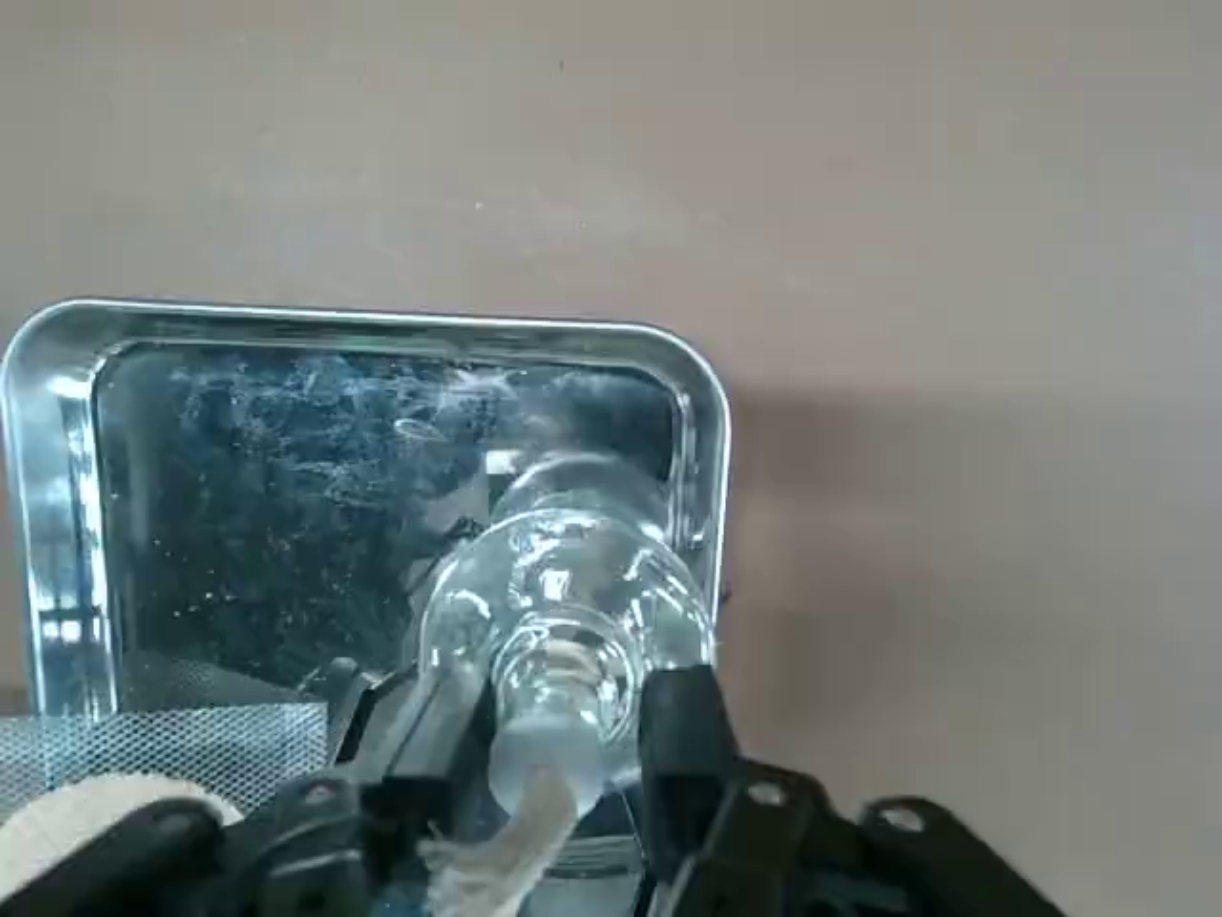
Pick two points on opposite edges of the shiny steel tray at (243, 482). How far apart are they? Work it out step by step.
True size ≈ 20.5 cm
Edges: (16, 514), (729, 441)
Size in pixels = √((729 − 16)² + (514 − 441)²) = 717 px
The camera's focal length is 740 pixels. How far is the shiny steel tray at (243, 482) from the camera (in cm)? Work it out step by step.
Depth = focal length × true size / size in pixels = 740 × 20.5 / 717 = 21.2 cm
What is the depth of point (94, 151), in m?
0.213
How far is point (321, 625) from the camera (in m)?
0.237
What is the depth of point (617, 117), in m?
0.208
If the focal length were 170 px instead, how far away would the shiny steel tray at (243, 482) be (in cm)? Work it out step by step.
Depth = focal length × true size / size in pixels = 170 × 20.5 / 717 = 4.9 cm
